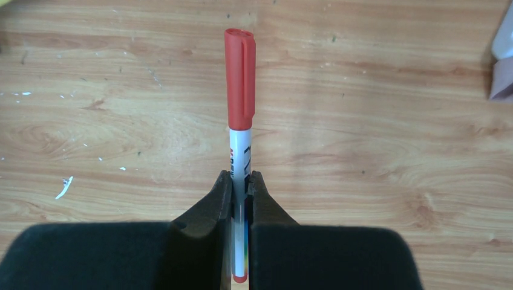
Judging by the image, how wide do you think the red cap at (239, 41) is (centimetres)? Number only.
1.2
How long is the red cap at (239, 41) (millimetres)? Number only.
42
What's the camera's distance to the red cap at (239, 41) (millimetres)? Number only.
102
